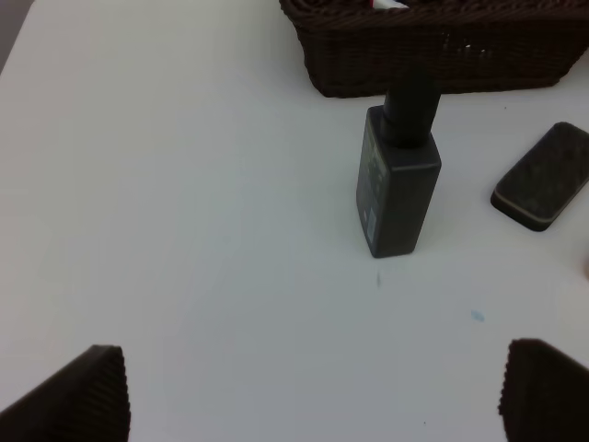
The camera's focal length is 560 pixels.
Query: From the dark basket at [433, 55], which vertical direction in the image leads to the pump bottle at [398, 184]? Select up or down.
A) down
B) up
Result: A) down
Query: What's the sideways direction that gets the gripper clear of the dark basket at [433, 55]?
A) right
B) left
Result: B) left
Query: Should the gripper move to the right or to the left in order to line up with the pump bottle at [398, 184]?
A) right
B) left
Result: A) right
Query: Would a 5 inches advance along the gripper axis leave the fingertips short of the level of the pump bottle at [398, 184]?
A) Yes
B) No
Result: A) Yes
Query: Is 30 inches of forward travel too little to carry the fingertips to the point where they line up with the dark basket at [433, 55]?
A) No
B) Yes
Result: A) No
